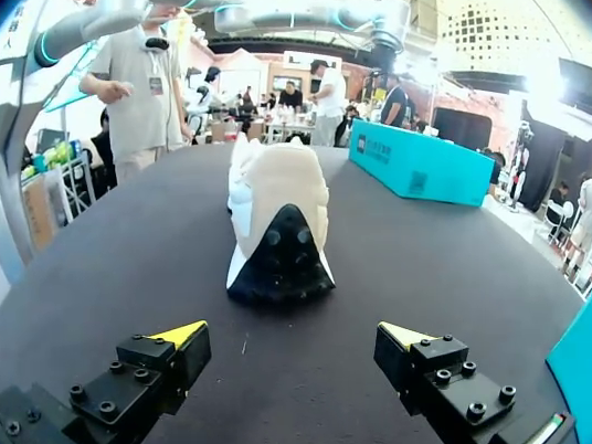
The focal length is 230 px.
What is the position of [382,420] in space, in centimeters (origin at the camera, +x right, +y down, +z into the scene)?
(5.4, 11.9, 9.6)

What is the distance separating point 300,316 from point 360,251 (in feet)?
0.404

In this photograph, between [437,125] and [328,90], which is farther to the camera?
[437,125]

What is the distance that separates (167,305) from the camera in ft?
0.544

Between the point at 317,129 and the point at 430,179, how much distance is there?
89.95 inches

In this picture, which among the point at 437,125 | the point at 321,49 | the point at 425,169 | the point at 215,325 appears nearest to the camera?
the point at 215,325

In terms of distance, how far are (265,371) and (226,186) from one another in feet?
1.199

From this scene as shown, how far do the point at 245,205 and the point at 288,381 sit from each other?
0.406ft

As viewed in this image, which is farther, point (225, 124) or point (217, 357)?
point (225, 124)

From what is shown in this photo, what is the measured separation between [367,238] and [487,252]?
8.91 inches

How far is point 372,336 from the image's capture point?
158 millimetres

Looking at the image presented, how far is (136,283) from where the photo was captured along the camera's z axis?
182 millimetres

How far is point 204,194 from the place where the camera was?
1.263 feet

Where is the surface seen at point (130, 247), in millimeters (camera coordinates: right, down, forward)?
(-201, 27, 230)

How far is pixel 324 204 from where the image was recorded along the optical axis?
166mm

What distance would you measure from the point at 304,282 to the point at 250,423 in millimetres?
110

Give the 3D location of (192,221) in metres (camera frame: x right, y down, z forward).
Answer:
(-0.142, -0.003, 0.299)

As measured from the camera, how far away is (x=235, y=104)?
10.260 ft

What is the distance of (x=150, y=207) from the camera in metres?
0.334

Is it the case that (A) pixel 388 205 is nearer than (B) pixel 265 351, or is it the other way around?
(B) pixel 265 351

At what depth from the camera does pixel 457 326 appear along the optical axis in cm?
16.2

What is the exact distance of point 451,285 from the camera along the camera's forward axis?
0.215 meters

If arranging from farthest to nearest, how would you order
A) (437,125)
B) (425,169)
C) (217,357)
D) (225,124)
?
(437,125), (225,124), (425,169), (217,357)
